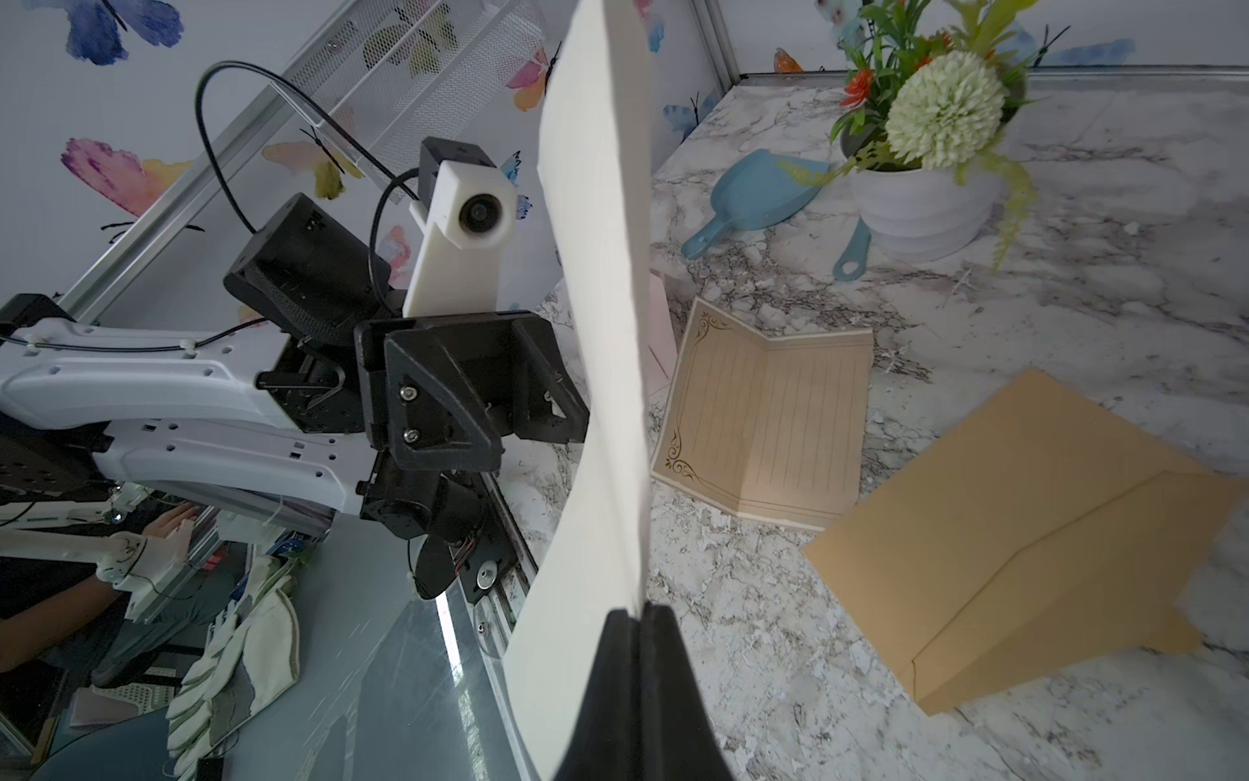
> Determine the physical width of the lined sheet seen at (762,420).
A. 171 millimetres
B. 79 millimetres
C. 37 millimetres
A. 171 millimetres
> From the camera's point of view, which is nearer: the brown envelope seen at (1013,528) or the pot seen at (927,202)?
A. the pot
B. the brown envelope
B. the brown envelope
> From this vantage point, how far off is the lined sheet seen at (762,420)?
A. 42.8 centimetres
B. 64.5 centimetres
A. 42.8 centimetres
